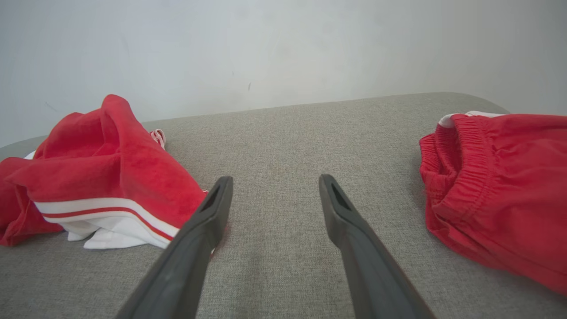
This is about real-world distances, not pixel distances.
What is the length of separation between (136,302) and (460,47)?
67.8cm

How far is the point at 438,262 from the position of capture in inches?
5.82

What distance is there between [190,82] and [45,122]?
48.3 centimetres

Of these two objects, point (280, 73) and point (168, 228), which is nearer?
point (168, 228)

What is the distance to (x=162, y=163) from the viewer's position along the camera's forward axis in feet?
0.558

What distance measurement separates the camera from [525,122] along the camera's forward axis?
16.0 centimetres

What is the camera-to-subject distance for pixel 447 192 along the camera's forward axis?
0.495ft

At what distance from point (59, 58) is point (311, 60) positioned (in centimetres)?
62.5

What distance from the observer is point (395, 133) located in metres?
0.276

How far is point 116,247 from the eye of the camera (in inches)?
7.11

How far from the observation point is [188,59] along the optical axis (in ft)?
1.686

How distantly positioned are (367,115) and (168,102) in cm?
50.6

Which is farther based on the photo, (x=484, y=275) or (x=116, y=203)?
(x=116, y=203)

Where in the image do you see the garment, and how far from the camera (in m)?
[111,177], 0.172 m

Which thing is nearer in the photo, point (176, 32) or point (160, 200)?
point (160, 200)

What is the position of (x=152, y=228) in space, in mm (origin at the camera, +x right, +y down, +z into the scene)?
(-104, 56, 172)

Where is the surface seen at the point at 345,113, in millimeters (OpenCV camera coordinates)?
(99, -71, 344)

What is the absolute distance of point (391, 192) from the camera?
197 millimetres
